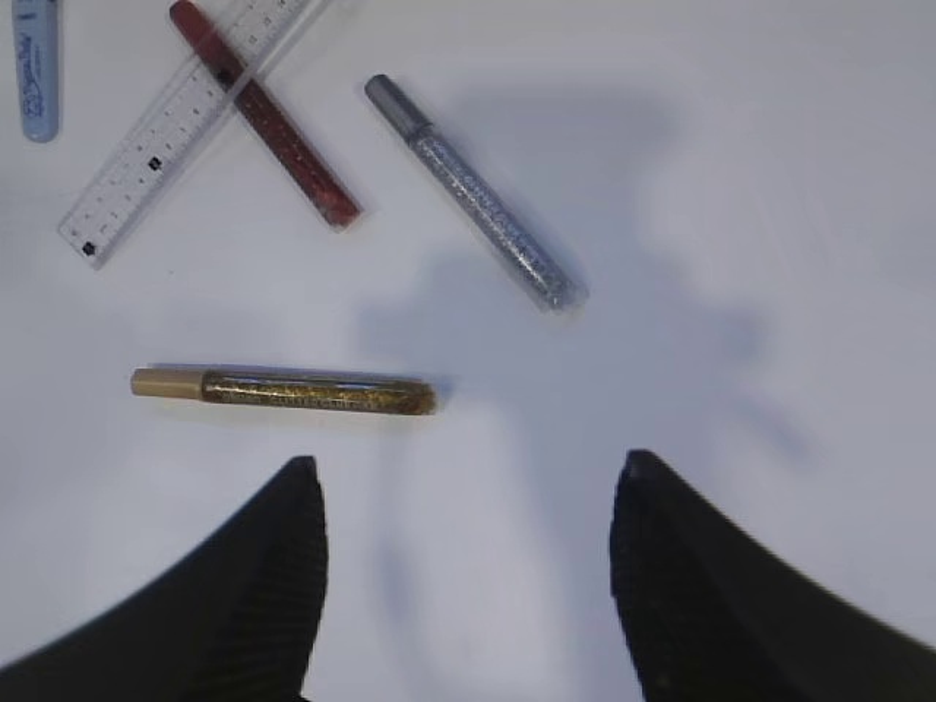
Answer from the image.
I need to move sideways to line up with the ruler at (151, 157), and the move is 13.5 centimetres left.
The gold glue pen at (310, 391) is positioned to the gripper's left.
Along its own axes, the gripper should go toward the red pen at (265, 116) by 8.2 centimetres left and 2.5 centimetres up.
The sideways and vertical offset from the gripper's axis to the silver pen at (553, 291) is 3.9 centimetres right and 3.5 centimetres down.
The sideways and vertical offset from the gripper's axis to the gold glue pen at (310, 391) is 6.1 centimetres left and 7.5 centimetres down.
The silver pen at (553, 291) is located 17.6 centimetres from the end effector's fingertips.
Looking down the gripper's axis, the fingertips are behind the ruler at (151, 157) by 22.9 centimetres.
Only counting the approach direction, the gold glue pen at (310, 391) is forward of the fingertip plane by 16.1 centimetres.
